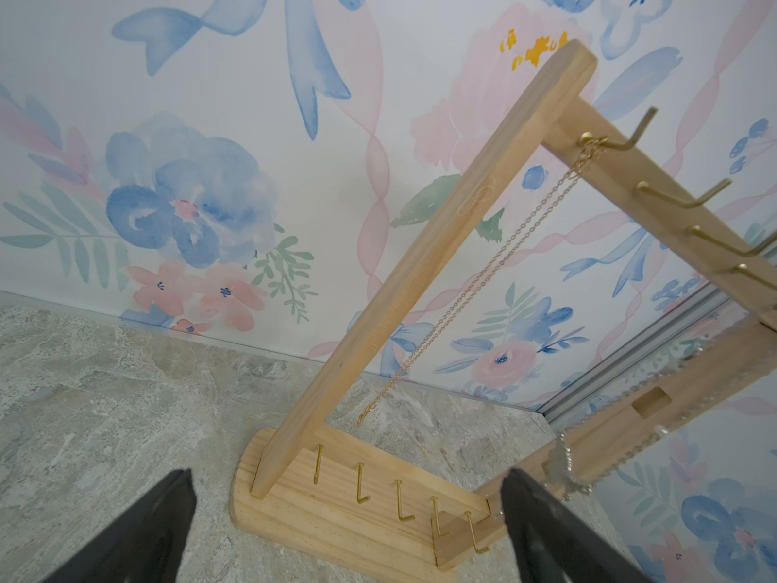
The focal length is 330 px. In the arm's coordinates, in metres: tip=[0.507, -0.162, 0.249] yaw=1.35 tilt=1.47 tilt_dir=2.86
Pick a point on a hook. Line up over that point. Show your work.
Hook: at (586, 136)
Going straight down, the gripper lands: below the picture
Error right in the picture ≈ 0.064 m
Error up in the picture ≈ 0.114 m
Picture right, in the arm's axes = (cos(yaw), sin(yaw)) = (cos(1.35), sin(1.35)) = (0.219, 0.976)
Picture up, in the arm's axes = (-sin(yaw), cos(yaw)) = (-0.976, 0.219)
Move = error right · picture right + error up · picture up = 0.064 · (0.219, 0.976) + 0.114 · (-0.976, 0.219) = (-0.097, 0.087) m
Target = tip + move = (0.507, -0.162) + (-0.097, 0.087) = (0.410, -0.075) m
Length of the move = √((-0.097)² + 0.087²) = 0.130 m
Lined up to begin with (within 0.02 m)? 0.130 ≥ 0.02, so no
